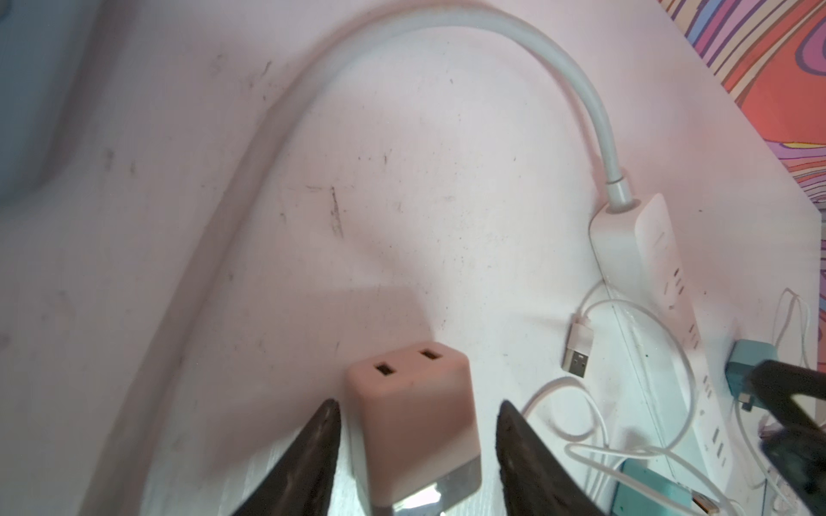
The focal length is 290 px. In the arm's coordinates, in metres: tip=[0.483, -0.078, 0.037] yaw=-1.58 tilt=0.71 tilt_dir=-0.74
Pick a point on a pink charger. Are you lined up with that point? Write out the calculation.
Pink charger: at (411, 428)
Spot straight below the gripper: (415, 416)
Error right in the image ≈ -0.003 m
Error up in the image ≈ -0.001 m
Image right, in the arm's axes = (cos(yaw), sin(yaw)) = (cos(-1.58), sin(-1.58)) = (-0.009, -1.000)
Image up, in the arm's axes = (-sin(yaw), cos(yaw)) = (1.000, -0.009)
Move = error right × image right + error up × image up = -0.003 × (-0.009, -1.000) + (-0.001) × (1.000, -0.009) = (-0.001, 0.003) m
Target = tip + move = (0.483, -0.078) + (-0.001, 0.003) = (0.482, -0.075) m
Distance to move = √((-0.001)² + 0.003²) = 0.003 m
Lined up (within 0.02 m)? 0.003 < 0.02, so yes
